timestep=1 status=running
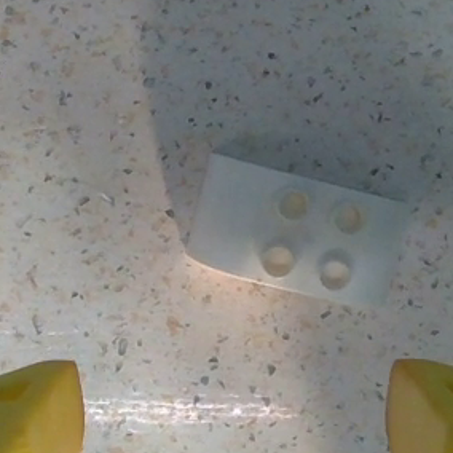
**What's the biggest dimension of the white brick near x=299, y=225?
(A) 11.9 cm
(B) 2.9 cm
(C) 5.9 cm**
(C) 5.9 cm

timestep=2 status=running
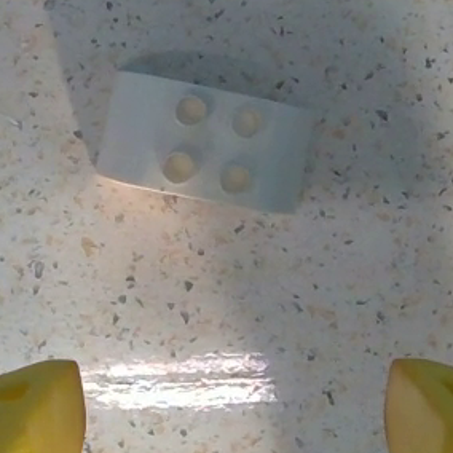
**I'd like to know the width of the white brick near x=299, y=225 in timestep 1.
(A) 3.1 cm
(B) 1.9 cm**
(A) 3.1 cm

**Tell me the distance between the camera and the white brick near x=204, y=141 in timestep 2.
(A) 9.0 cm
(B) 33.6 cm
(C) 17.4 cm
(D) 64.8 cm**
(C) 17.4 cm

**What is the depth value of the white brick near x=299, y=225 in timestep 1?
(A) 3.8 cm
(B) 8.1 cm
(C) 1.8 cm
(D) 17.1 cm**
(D) 17.1 cm

